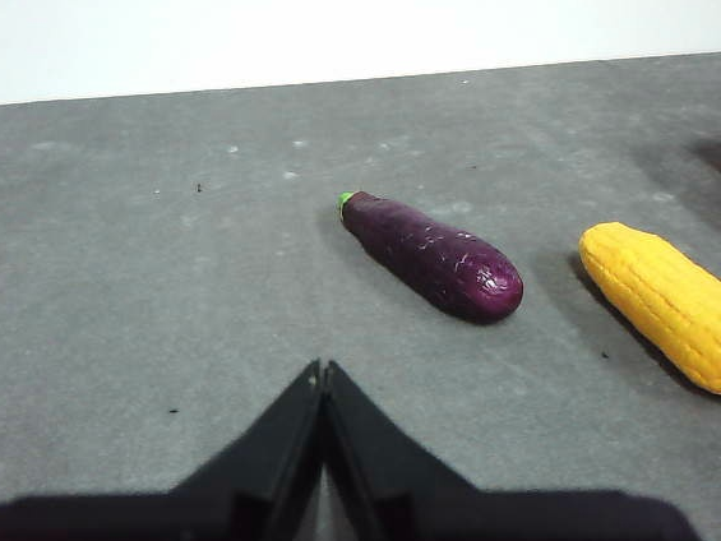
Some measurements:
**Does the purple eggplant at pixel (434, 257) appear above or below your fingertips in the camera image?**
In the camera image, the purple eggplant at pixel (434, 257) is above the fingertips.

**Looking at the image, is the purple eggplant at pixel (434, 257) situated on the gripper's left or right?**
From what I can see, right.

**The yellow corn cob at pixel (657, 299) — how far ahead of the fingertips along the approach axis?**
About 14.8 cm.

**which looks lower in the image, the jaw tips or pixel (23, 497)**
In the image, pixel (23, 497) appears lower than the jaw tips.

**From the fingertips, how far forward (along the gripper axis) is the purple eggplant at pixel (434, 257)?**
19.1 cm.

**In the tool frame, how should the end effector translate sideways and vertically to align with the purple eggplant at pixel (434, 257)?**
To line the gripper up with the purple eggplant at pixel (434, 257) in its own frame, it should move 6.3 cm right and 3.9 cm down.

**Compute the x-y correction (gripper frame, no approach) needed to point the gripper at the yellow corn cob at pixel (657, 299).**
It's 16.5 cm right and 4.5 cm down in the gripper's frame.

